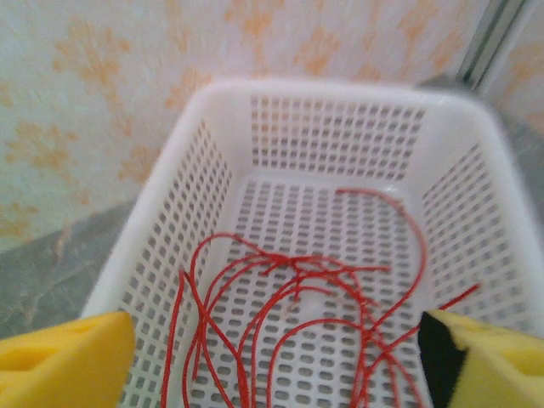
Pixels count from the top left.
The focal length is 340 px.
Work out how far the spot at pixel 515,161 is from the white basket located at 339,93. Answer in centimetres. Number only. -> 24.3
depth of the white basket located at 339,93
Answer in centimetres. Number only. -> 30.7
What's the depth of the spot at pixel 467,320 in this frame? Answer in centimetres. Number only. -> 8.2
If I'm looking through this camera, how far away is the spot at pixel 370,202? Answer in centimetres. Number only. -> 35.2
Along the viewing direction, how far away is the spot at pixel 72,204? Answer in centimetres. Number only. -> 34.4
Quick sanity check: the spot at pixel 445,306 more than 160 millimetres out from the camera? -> Yes
